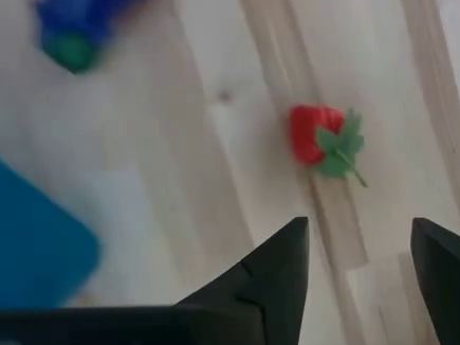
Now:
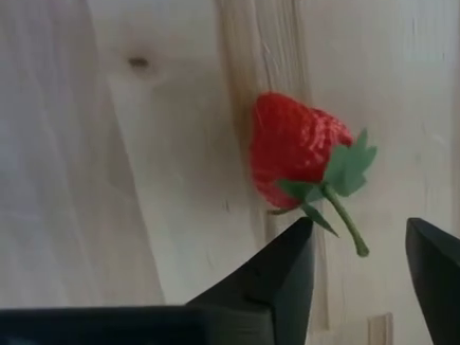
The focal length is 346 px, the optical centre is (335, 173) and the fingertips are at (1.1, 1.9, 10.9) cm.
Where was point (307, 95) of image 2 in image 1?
[317, 95]
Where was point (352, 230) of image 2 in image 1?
[357, 174]
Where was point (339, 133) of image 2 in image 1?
[336, 116]
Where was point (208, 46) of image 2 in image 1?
[258, 80]
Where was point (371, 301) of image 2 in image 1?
[397, 239]
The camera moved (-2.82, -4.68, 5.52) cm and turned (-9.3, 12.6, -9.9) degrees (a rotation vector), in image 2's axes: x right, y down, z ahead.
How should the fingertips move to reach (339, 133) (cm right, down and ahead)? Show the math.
Same point in image 1: (336, 116)
Lens distortion: small
With the camera's turn undone = (336, 116) rotated by (9.3, -12.6, 9.9) degrees = (273, 49)
Disparity in y = 49 − 133 = -84 px
Pixels from centre = 49 − 173 = -124 px
Depth = (focal length × move down − pixels from centre × move ahead) / disparity = (346 × (-4.68) − (-124) × 5.52) / (-84) = (-1619.28 − (-684.48)) / (-84) = -934.8 / (-84) = 11.1 cm
Right of the camera = (x − centre x) × depth / focal length = (339 − 335) × 11.1 / 346 = 0.1 cm
Down from the camera = (y − centre y) × depth / focal length = (133 − 173) × 11.1 / 346 = -1.3 cm
Offset = (right, down, depth) − fingertips = (0.1, -1.3, 11.1) − (1.1, 1.9, 10.9) = (-1.0, -3.2, 0.2) cm
Between the fingers? no
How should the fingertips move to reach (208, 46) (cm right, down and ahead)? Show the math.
Same point in image 1: (258, 80)
Lens distortion: small
With the camera's turn undone = (258, 80) rotated by (9.3, -12.6, 9.9) degrees = (190, -14)
Disparity in y = -14 − 46 = -60 px
Pixels from centre = -14 − 173 = -187 px
Depth = (focal length × move down − pixels from centre × move ahead) / disparity = (346 × (-4.68) − (-187) × 5.52) / (-60) = (-1619.28 − (-1032.24)) / (-60) = -587.04 / (-60) = 9.8 cm
Right of the camera = (x − centre x) × depth / focal length = (208 − 335) × 9.8 / 346 = -3.6 cm
Down from the camera = (y − centre y) × depth / focal length = (46 − 173) × 9.8 / 346 = -3.6 cm
Offset = (right, down, depth) − fingertips = (-3.6, -3.6, 9.8) − (1.1, 1.9, 10.9) = (-4.7, -5.5, -1.1) cm
Between the fingers? no
